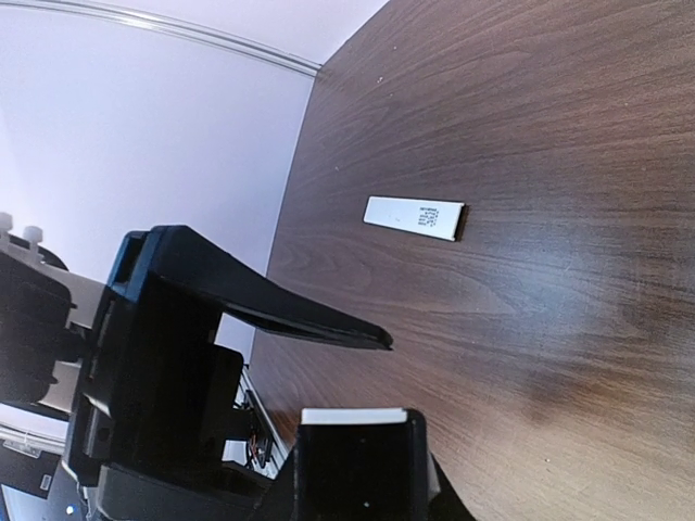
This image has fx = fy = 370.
The point at [381, 435] has a depth from the camera of 6 centimeters.
Between the point at [378, 360] and the point at [219, 66], the nearer to the camera turns out to be the point at [378, 360].
Looking through the camera, the point at [466, 161] is about 27 centimeters away.
